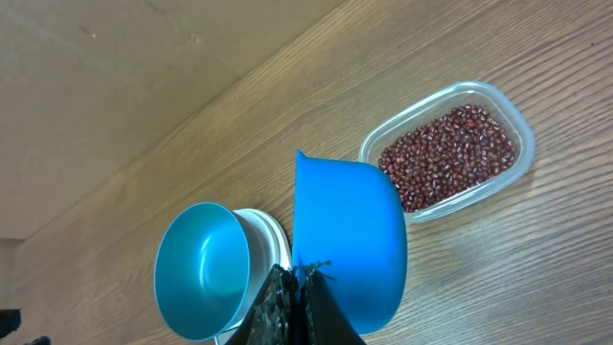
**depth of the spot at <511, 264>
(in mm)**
Looks like 316 millimeters.

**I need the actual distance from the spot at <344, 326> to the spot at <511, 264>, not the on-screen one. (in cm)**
Around 33.5 centimeters.

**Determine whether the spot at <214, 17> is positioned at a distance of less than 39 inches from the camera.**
yes

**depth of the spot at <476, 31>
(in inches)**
It's about 15.7 inches away.

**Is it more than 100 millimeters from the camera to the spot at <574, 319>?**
yes

